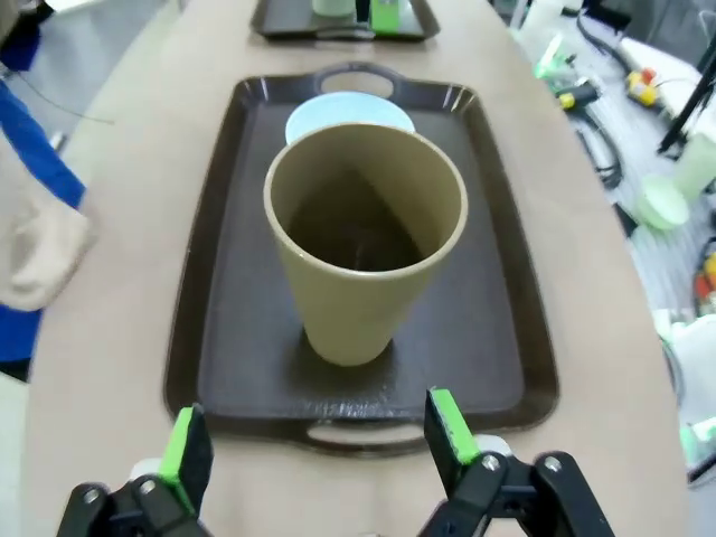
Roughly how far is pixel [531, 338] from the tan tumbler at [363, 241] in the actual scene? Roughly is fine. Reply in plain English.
distance from pixel [531, 338] to the tan tumbler at [363, 241] is roughly 157mm
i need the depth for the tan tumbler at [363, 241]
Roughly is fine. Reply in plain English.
The tan tumbler at [363, 241] lies at roughly 270mm from the camera.
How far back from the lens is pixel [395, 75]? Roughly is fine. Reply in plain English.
Pixel [395, 75] is at a depth of 443mm.
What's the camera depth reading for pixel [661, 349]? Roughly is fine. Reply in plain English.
From the lens, pixel [661, 349] is about 318mm away.
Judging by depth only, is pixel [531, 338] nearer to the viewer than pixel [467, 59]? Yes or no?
Yes
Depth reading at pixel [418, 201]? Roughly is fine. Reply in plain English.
The range from the camera to pixel [418, 201] is 213mm.
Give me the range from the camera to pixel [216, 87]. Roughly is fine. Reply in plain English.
The distance from the camera to pixel [216, 87] is 461mm.
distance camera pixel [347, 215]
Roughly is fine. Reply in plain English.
Looking through the camera, pixel [347, 215] is about 249mm away.
